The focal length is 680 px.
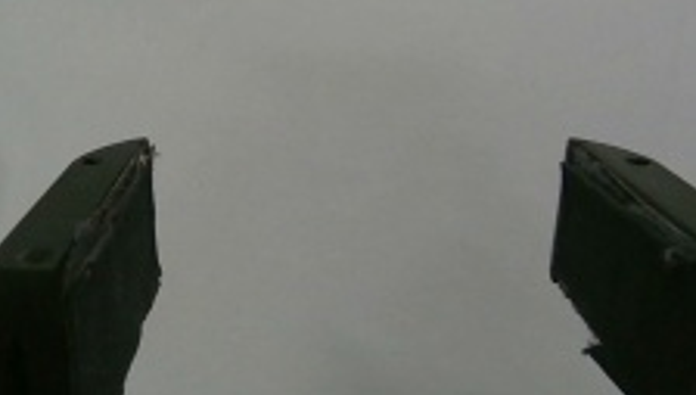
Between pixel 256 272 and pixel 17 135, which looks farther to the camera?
pixel 17 135

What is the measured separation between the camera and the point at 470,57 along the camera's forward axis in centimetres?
19.7

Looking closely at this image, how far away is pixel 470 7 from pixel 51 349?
17.1cm

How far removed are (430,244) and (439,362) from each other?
2.9cm

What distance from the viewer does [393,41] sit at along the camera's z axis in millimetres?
201

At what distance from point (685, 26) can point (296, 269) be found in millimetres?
134

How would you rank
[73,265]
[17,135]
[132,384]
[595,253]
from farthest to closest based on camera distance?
[17,135]
[132,384]
[595,253]
[73,265]

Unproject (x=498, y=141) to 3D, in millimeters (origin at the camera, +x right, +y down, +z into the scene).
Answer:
(40, -15, 183)

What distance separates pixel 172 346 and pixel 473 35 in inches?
4.79

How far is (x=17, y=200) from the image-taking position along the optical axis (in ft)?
0.584

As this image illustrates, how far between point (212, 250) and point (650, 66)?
13.1 cm

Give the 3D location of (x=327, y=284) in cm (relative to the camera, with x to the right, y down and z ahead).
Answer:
(-0.5, 2.1, 16.5)

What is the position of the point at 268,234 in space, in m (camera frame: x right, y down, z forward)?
(-0.020, 0.009, 0.172)

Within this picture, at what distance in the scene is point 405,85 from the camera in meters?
0.193

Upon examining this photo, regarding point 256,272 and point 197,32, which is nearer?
point 256,272

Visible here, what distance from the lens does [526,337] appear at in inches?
6.22

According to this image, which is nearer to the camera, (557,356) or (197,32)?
(557,356)

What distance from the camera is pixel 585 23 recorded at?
0.662 ft

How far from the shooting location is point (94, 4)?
0.213 metres

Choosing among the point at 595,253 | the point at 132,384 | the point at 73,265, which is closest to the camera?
the point at 73,265

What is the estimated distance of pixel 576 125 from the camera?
18.5 centimetres

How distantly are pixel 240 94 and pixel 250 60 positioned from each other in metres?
0.013

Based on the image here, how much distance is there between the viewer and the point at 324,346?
0.158m
